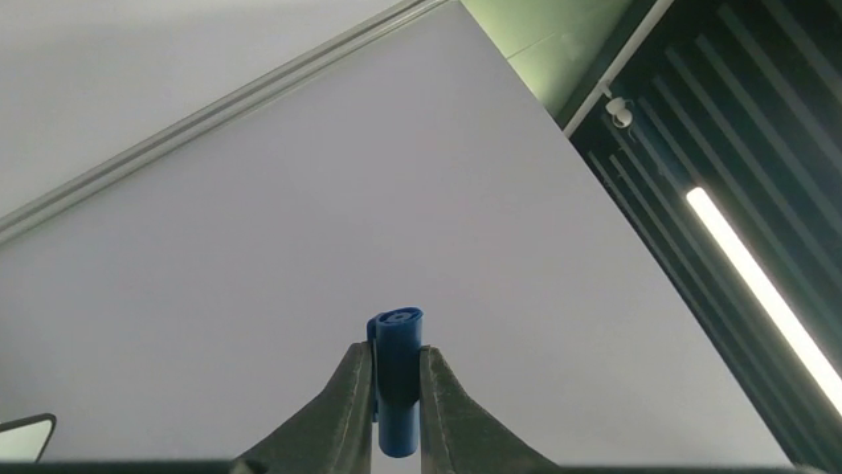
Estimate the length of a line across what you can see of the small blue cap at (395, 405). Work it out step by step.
Physical size ~ 4.0 cm
Opposite edges: (395, 310), (395, 457)
Size in the image = 457 - 310 = 147 px
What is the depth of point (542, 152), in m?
0.96
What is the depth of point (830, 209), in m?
2.21
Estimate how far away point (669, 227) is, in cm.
298.6
